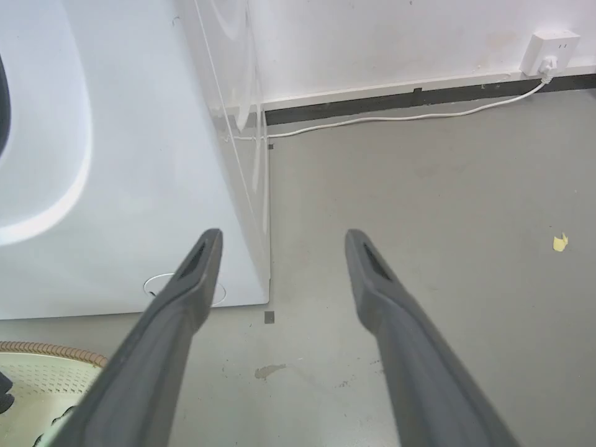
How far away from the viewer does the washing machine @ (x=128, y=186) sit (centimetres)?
about 26.3 cm
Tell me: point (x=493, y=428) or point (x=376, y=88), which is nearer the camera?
point (x=493, y=428)
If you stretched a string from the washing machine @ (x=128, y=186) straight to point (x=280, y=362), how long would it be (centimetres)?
about 32.9 cm
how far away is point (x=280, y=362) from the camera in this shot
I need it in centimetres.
about 45.1 cm
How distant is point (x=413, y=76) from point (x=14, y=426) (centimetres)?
about 101.7 cm
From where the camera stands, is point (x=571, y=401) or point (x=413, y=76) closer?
point (x=571, y=401)
